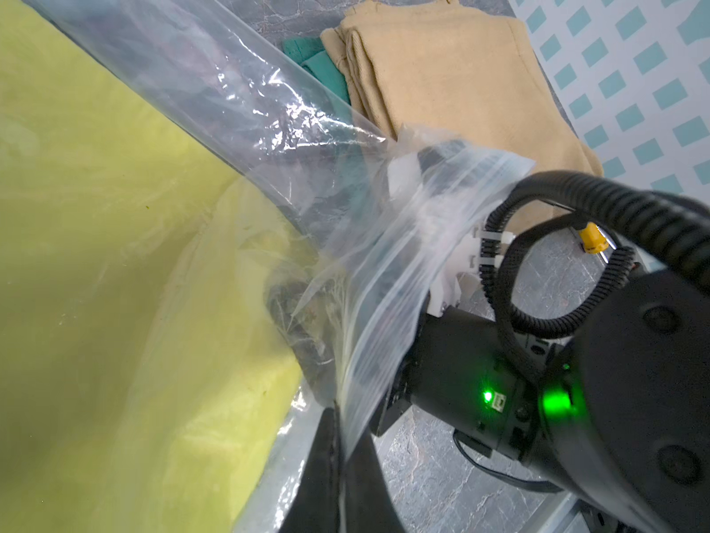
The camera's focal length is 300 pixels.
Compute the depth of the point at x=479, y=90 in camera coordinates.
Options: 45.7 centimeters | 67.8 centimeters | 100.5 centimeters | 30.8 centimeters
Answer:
30.8 centimeters
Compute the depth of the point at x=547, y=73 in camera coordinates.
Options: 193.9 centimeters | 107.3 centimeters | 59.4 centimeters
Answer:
59.4 centimeters
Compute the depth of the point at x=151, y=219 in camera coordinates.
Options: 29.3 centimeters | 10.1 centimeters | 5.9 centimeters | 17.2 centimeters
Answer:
17.2 centimeters
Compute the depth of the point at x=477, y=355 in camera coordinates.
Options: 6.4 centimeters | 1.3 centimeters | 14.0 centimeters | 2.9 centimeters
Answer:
14.0 centimeters
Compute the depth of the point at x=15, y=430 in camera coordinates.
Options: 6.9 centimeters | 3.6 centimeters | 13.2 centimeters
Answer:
13.2 centimeters
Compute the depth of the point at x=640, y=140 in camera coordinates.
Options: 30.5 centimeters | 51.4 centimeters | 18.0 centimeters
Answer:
51.4 centimeters
